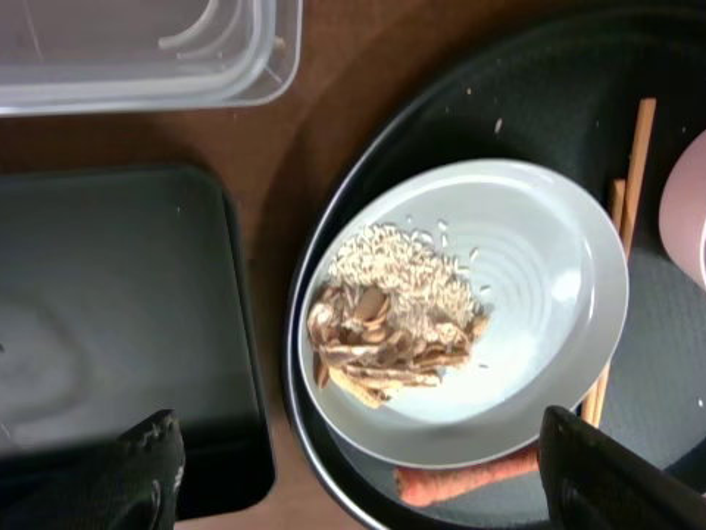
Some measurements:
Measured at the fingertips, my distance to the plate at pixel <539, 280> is 0.205 meters.
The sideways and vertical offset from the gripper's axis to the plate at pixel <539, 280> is 0.099 meters right and 0.055 meters down.
